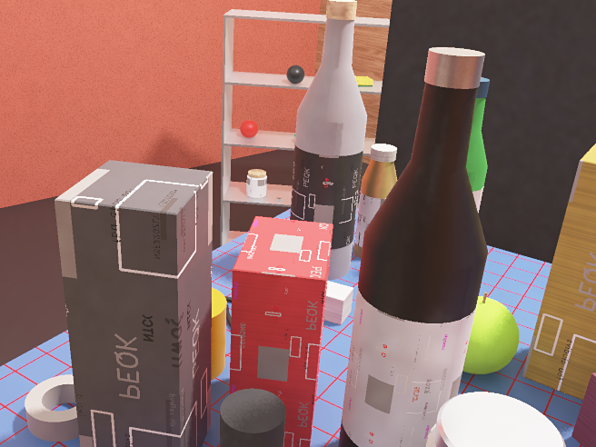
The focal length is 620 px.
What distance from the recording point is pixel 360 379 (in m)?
0.41

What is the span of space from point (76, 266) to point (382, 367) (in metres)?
0.20

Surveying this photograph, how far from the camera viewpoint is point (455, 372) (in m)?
0.40

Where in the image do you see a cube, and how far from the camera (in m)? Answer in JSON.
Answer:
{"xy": [338, 302], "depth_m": 0.629}

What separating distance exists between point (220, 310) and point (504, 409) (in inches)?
9.82

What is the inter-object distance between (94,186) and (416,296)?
20.1cm

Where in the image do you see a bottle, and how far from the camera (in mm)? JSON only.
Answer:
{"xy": [415, 293], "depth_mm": 365}

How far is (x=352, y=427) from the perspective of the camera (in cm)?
42.8

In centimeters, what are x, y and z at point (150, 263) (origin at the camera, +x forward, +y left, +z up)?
(35.4, 8.4, -2.3)

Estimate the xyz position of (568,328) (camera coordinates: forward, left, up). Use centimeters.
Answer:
(54.1, -23.1, -9.0)

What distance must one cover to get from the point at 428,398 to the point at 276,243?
0.15 meters

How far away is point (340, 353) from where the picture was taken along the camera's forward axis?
59.2 cm

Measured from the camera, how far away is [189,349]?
0.40 metres

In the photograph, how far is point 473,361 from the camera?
54.8 centimetres

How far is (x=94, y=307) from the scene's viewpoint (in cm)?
37.2

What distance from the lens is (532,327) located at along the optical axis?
659 mm
